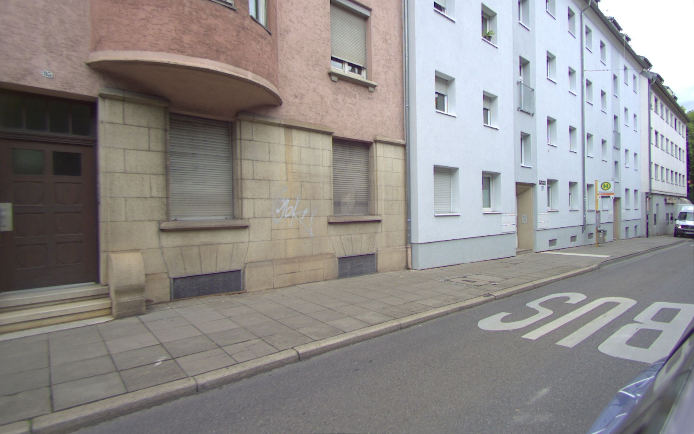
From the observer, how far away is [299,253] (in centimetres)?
782

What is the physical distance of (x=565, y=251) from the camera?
1511 centimetres

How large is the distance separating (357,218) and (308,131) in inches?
91.7

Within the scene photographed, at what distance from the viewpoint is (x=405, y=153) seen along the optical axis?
10.1m

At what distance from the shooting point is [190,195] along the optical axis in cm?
660

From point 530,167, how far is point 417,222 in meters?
7.55

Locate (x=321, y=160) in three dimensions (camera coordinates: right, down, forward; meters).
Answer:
(-0.47, -1.15, 8.21)

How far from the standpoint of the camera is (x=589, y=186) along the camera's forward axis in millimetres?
19414

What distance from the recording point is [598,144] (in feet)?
67.1

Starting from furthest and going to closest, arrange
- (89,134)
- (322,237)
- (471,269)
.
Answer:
(471,269)
(322,237)
(89,134)

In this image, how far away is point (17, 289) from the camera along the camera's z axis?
5.13 meters

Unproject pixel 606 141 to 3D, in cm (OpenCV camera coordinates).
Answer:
(1632, -426, 2220)

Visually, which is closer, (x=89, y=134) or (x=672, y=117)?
(x=89, y=134)

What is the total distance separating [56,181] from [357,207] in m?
6.10

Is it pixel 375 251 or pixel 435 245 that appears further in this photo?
pixel 435 245

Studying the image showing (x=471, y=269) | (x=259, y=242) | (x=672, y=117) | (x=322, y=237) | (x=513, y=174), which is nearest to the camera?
(x=259, y=242)

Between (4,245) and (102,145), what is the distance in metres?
1.86

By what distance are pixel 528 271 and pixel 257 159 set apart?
7.69 metres

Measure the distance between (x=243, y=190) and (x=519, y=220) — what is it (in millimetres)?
12626

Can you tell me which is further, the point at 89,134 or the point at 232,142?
the point at 232,142

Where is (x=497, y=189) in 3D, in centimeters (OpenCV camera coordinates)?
(571, -84, 1325)

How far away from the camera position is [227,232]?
676 centimetres

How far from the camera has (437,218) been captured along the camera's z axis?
10.5 m
